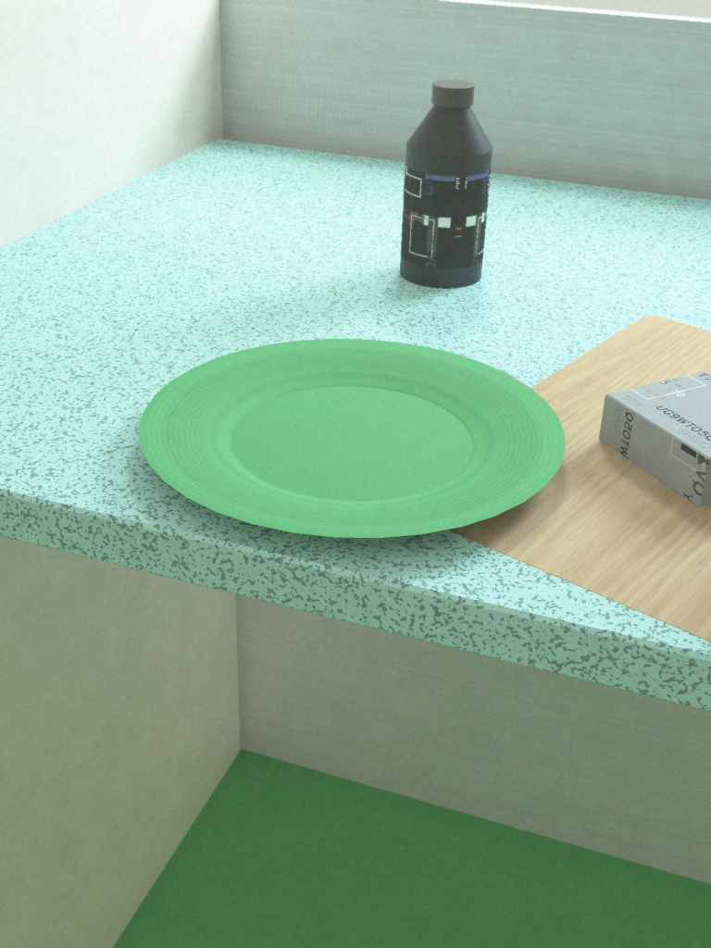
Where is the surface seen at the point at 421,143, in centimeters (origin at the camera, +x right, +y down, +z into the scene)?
(4.7, -23.4, 81.6)

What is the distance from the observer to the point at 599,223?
3.300 ft

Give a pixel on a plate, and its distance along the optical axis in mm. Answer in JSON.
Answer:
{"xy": [352, 438], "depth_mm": 638}

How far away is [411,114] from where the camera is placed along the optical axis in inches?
45.50

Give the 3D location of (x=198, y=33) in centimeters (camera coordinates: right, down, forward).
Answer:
(-15.6, -43.6, 113.9)

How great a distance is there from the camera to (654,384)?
0.651 m

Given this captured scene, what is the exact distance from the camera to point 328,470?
0.606m

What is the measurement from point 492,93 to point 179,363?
550 mm

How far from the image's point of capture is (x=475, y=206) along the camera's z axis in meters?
0.832

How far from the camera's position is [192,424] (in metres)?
0.633

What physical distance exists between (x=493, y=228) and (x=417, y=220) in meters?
0.166

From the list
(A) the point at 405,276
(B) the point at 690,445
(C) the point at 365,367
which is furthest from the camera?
(A) the point at 405,276

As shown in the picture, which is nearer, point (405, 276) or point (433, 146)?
point (433, 146)

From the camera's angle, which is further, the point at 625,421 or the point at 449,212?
the point at 449,212

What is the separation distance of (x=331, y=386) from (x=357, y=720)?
95.9 cm

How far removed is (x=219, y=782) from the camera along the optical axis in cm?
161.7

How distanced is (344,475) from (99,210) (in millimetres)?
504

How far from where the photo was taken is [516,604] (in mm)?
516
